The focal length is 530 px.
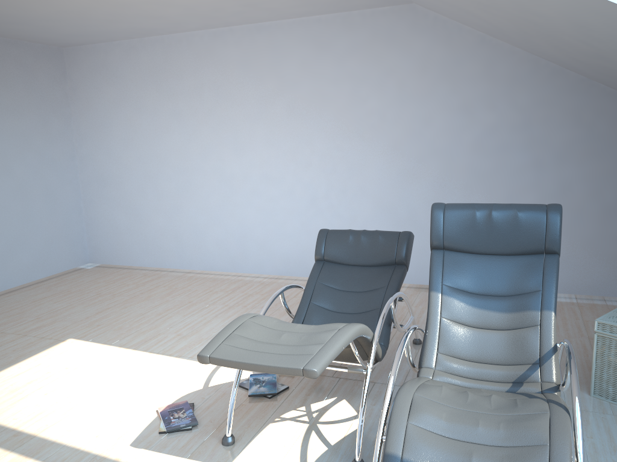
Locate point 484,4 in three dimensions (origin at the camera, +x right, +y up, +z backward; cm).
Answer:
(121, 156, -368)

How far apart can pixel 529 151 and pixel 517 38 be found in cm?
116

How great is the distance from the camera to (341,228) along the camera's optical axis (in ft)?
19.8

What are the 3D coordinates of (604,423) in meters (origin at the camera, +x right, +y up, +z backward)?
(1.70, -1.11, -3.07)

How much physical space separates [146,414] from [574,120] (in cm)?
444

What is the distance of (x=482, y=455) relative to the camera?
204 cm

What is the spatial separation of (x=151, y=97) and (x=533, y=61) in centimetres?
436

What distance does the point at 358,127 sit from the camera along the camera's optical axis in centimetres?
574

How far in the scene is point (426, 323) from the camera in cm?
304

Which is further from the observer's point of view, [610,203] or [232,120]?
[232,120]

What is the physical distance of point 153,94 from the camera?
660cm

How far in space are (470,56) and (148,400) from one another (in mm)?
4212

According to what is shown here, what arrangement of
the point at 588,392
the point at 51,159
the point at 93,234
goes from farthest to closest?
the point at 93,234 → the point at 51,159 → the point at 588,392

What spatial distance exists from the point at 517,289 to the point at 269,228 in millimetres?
3760

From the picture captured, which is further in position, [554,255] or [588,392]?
[588,392]

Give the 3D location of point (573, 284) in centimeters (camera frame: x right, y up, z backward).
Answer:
(261, -53, -525)

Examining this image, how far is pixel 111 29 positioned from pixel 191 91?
1081mm

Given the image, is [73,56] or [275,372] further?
[73,56]

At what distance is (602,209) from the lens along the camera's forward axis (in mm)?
5036

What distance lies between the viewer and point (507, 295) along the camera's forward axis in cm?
301

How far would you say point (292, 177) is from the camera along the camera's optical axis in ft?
20.1

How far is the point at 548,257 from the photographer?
302 centimetres

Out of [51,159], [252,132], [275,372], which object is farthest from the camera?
[51,159]
